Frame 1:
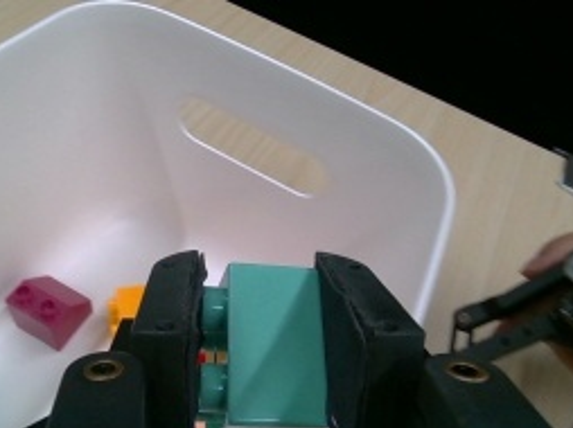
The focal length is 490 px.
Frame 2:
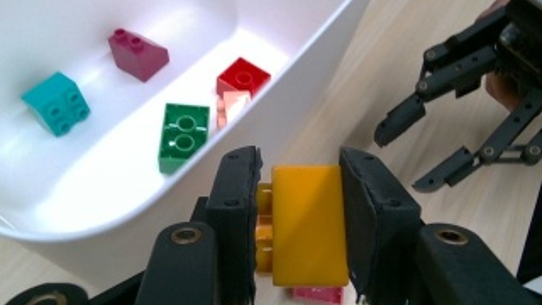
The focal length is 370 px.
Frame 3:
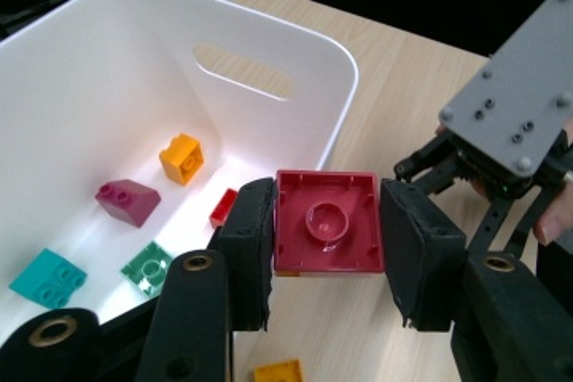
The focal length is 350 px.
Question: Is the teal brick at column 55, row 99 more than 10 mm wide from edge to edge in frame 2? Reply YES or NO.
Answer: YES

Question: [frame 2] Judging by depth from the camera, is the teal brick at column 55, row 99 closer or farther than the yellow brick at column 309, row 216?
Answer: Farther

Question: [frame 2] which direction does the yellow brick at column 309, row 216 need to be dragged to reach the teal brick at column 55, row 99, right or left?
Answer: Left

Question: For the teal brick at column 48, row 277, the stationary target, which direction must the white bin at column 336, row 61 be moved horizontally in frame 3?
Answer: Left

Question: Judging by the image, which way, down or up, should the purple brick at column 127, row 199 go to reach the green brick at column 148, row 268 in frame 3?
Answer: Down

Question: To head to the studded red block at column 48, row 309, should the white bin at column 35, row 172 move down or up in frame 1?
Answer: Down

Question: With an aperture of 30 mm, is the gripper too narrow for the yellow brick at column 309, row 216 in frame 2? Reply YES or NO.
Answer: NO

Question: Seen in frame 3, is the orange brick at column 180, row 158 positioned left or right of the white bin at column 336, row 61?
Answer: Left

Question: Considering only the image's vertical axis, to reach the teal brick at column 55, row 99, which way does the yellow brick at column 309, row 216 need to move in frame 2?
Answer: Up

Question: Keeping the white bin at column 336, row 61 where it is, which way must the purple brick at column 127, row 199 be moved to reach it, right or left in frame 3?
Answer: Right

